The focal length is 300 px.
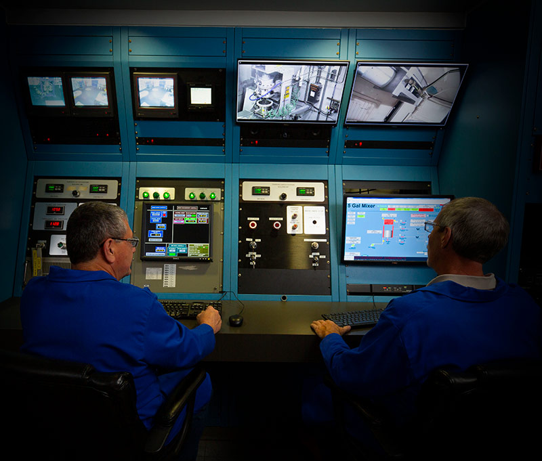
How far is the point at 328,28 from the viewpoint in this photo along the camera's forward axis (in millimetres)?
1942

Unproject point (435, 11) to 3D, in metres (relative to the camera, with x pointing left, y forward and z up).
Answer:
(-1.06, 1.94, 1.40)

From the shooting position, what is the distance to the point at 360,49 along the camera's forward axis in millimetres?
1943

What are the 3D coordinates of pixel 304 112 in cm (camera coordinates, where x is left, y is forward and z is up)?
(-22, 196, 77)

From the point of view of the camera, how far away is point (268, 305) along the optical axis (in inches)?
71.1

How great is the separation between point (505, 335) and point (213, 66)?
2022 mm

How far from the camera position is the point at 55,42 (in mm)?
1926

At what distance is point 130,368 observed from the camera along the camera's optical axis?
0.96 meters

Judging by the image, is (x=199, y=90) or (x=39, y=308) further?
(x=199, y=90)

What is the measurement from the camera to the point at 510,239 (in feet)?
4.83

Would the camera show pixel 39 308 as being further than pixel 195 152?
No

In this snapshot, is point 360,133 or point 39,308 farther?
point 360,133

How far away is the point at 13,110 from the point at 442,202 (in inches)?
112

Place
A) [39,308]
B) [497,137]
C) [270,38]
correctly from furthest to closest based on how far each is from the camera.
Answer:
[270,38]
[497,137]
[39,308]

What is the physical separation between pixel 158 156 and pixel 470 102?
2040mm

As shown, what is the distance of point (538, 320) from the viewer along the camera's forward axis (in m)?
0.95

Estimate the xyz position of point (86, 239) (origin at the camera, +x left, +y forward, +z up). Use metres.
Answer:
(0.67, 1.09, -0.03)

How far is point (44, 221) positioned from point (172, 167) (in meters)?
0.90

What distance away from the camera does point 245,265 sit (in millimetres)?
1963

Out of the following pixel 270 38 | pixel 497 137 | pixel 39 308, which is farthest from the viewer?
pixel 270 38

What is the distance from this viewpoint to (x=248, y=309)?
68.4 inches

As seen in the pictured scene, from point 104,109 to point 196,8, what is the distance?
875 mm

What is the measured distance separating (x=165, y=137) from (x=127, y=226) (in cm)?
107
